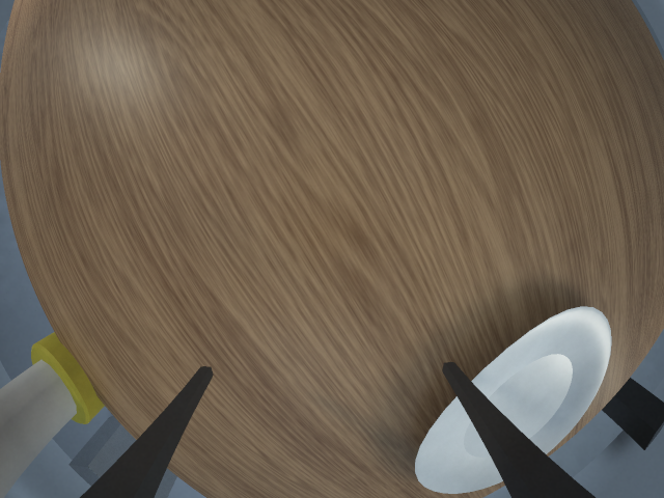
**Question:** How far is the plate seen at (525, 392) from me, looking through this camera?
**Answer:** 14.0 cm

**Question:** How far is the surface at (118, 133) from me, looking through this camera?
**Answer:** 11.0 cm

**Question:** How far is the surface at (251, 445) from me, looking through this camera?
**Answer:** 14.9 cm

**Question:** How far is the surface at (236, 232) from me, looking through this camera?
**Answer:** 12.2 cm

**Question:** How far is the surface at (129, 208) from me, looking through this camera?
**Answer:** 11.8 cm

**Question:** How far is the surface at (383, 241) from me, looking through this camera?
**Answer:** 12.3 cm

